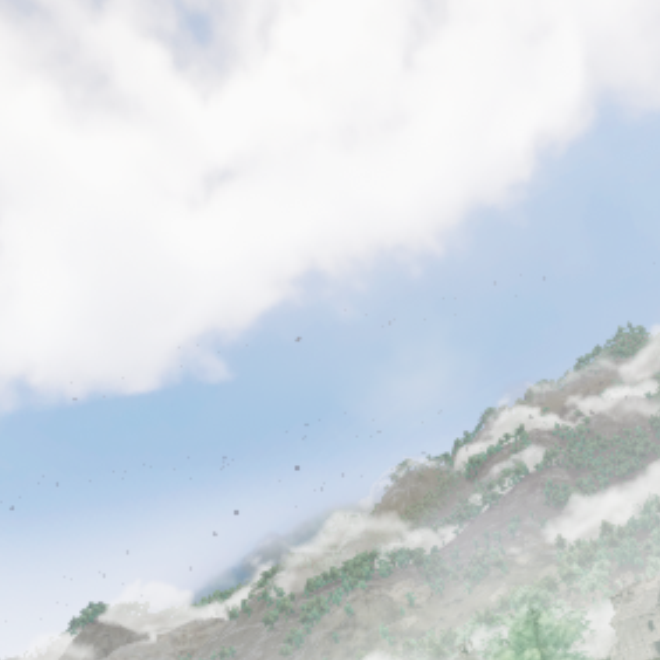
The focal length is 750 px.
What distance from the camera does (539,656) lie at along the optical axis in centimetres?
7000

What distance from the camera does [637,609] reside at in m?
67.1

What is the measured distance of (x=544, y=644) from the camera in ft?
216

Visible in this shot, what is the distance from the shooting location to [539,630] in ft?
233

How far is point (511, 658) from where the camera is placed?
231ft
